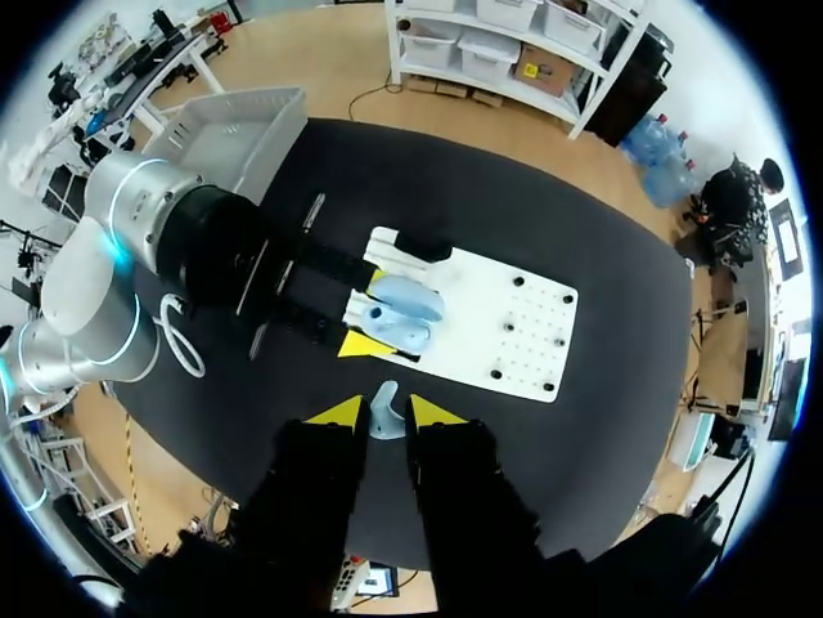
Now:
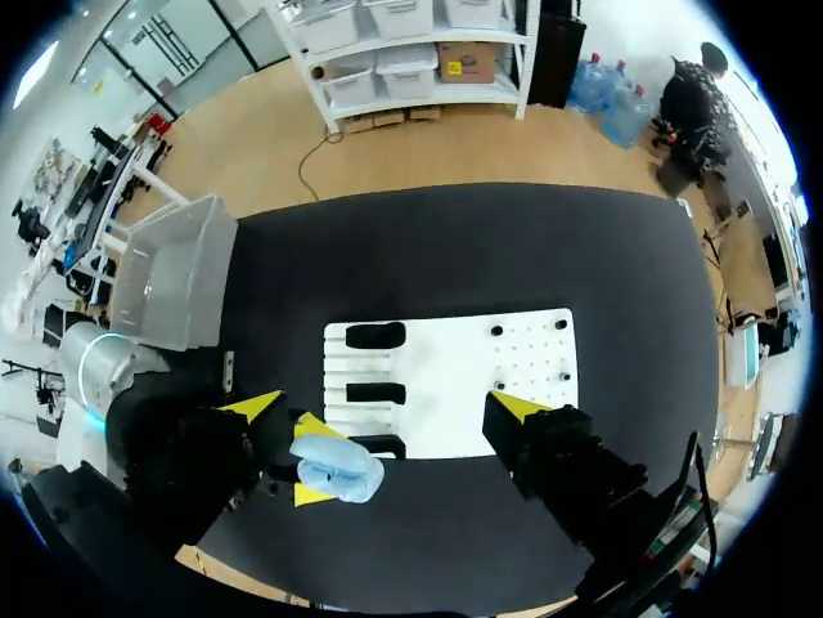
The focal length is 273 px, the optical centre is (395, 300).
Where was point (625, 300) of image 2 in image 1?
[620, 306]
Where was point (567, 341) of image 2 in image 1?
[569, 315]
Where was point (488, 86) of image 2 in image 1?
[553, 99]
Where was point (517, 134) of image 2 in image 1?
[565, 150]
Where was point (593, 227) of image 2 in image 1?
[612, 240]
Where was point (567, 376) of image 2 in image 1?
[561, 343]
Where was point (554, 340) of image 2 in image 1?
[559, 310]
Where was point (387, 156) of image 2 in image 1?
[438, 122]
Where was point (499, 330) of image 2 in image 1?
[521, 282]
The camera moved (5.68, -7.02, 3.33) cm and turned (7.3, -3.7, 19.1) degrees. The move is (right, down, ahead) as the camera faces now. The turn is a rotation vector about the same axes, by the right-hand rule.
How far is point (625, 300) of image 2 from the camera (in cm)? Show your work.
Same point in image 1: (620, 306)
Lens distortion: too large to triangulate
Depth ≈ 26.4 cm
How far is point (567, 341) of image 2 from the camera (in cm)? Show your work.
Same point in image 1: (569, 315)
Lens distortion: too large to triangulate
Depth ≈ 26.5 cm
